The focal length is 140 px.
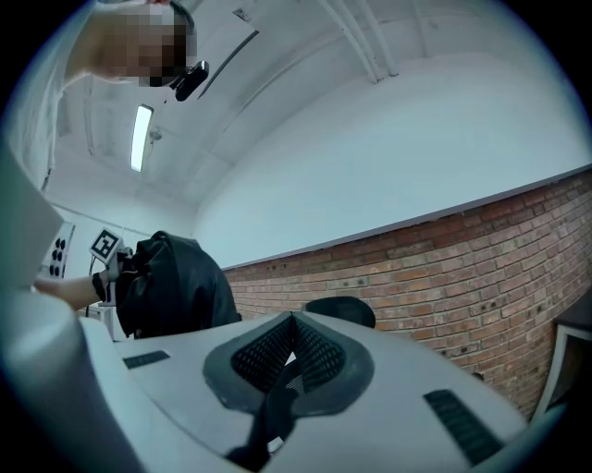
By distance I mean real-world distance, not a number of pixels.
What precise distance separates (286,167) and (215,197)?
1.642 m

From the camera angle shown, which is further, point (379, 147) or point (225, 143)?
point (225, 143)

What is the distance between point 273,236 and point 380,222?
0.709 m

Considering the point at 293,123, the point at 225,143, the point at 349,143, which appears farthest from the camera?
the point at 225,143

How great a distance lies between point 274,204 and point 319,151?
1.765 feet

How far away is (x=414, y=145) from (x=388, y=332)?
970 millimetres

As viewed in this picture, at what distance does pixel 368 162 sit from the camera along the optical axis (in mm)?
688

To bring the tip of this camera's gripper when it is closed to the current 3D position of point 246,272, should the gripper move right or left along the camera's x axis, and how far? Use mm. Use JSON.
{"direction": "left", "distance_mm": 494}

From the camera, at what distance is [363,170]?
700 mm

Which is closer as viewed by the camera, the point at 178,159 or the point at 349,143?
the point at 349,143

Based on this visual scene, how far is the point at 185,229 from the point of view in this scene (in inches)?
101.71

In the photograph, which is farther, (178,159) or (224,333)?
(178,159)

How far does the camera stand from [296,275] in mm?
953

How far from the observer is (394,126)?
61.4 cm

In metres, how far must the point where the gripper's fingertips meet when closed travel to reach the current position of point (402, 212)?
0.671

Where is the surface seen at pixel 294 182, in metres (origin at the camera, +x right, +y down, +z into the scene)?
(-0.016, -0.434, 1.017)

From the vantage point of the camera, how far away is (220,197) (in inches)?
77.96

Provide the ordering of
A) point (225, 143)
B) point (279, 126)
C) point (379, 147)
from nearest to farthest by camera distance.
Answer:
1. point (379, 147)
2. point (279, 126)
3. point (225, 143)

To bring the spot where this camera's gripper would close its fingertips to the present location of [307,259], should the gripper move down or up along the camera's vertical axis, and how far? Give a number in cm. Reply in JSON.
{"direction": "down", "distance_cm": 7.9}

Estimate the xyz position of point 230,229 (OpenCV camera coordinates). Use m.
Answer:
(-0.744, -0.113, 1.491)

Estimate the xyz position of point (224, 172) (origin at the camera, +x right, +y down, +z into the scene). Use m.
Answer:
(-1.209, -1.126, 2.055)

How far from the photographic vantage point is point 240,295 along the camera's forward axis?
1315 mm

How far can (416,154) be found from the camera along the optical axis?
52.2 cm

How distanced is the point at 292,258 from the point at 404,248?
0.707 metres

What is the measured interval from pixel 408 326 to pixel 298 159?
4.308 ft

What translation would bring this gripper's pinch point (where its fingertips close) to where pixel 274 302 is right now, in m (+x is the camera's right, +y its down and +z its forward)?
(-0.165, 0.430, 0.906)

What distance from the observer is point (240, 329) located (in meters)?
0.080
